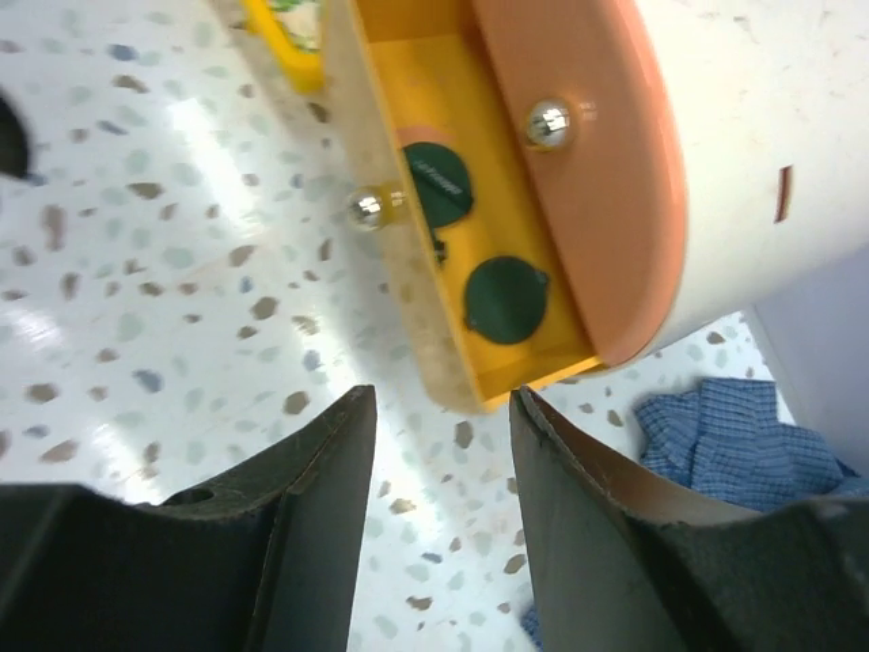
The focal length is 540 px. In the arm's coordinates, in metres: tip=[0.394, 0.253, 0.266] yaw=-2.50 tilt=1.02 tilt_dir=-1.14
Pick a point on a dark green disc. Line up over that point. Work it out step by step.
Dark green disc: pixel (505, 291)
Going straight down, the gripper lands at: (330, 394)
Offset right in the picture ≈ 0.089 m
Offset up in the picture ≈ 0.062 m
Picture right, in the arm's axes = (cos(yaw), sin(yaw)) = (cos(-2.50), sin(-2.50)) = (-0.801, -0.598)
Picture up, in the arm's axes = (-sin(yaw), cos(yaw)) = (0.598, -0.801)
Move = offset right × picture right + offset up × picture up = 0.089 × (-0.801, -0.598) + 0.062 × (0.598, -0.801) = (-0.034, -0.103) m
Target = tip + move = (0.394, 0.253) + (-0.034, -0.103) = (0.360, 0.150) m
Length of the move = √((-0.034)² + (-0.103)²) = 0.108 m
Lined up before the move (within 0.02 m)? 0.108 ≥ 0.02, so no
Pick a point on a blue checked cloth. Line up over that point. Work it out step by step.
Blue checked cloth: pixel (720, 442)
Going straight down, the gripper lands at: (330, 394)
Offset right in the picture ≈ 0.340 m
Offset up in the picture ≈ -0.042 m
Picture right, in the arm's axes = (cos(yaw), sin(yaw)) = (cos(-2.50), sin(-2.50)) = (-0.801, -0.598)
Picture up, in the arm's axes = (-sin(yaw), cos(yaw)) = (0.598, -0.801)
Move = offset right × picture right + offset up × picture up = 0.340 × (-0.801, -0.598) + (-0.042) × (0.598, -0.801) = (-0.297, -0.170) m
Target = tip + move = (0.394, 0.253) + (-0.297, -0.170) = (0.097, 0.083) m
Length of the move = √((-0.297)² + (-0.170)²) = 0.342 m
Lined up before the move (within 0.02 m)? 0.342 ≥ 0.02, so no
